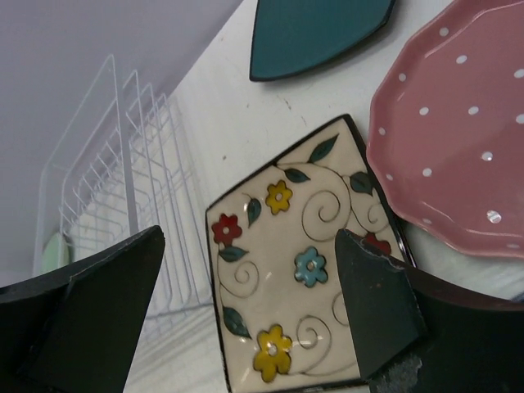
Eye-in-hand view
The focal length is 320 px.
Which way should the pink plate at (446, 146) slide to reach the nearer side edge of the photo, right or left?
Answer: Right.
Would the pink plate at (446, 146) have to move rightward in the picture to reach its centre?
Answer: No.
